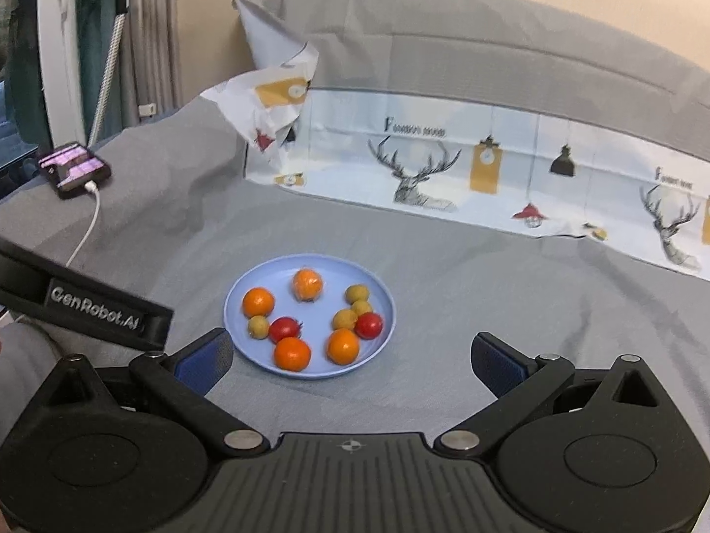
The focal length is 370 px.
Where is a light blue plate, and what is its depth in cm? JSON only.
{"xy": [272, 274], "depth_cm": 46.9}
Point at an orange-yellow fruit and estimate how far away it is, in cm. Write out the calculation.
Pixel: (343, 343)
Endpoints: (340, 364), (345, 329)
Size in the image = sqrt((345 - 340)**2 + (364 - 329)**2) = 35 px
Real size ~ 3.7 cm
Distance = focal length * real size / size in the image = 370 * 3.7 / 35 = 39.1 cm
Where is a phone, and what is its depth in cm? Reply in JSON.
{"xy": [73, 164], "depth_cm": 36.3}
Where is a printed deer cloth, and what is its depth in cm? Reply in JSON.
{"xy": [532, 155], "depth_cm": 66.6}
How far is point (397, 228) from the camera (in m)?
0.608
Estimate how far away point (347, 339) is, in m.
0.369
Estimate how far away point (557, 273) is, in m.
0.518
